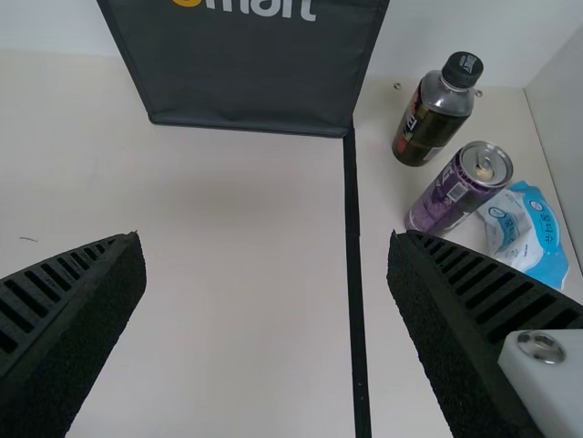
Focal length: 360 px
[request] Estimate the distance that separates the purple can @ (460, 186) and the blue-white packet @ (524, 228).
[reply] 13.8 cm
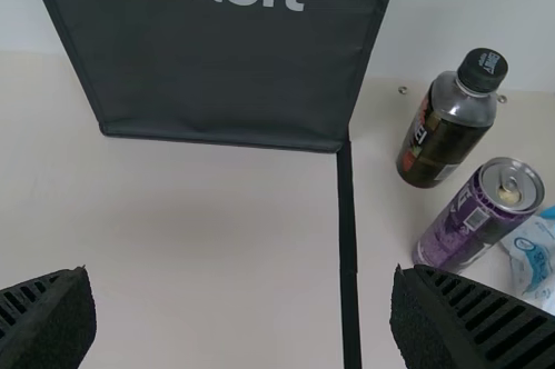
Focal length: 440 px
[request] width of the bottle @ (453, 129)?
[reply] 7.1 cm
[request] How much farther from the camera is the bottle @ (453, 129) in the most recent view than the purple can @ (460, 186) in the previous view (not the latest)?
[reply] 7.5 cm
